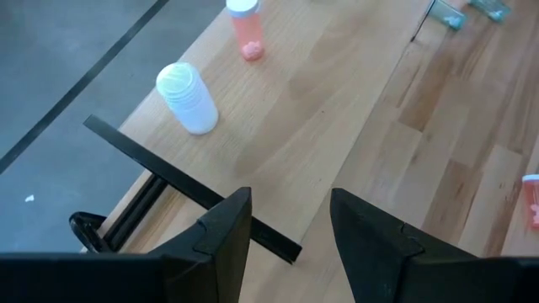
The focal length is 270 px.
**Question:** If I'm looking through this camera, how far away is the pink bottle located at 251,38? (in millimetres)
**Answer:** 252 millimetres

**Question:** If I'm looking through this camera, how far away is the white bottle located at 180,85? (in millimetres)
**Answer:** 198 millimetres

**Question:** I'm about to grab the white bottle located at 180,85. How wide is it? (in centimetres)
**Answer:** 3.3 centimetres

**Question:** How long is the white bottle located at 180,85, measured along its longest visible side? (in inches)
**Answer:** 2.5 inches

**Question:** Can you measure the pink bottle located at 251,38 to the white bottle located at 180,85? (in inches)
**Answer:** 3.6 inches

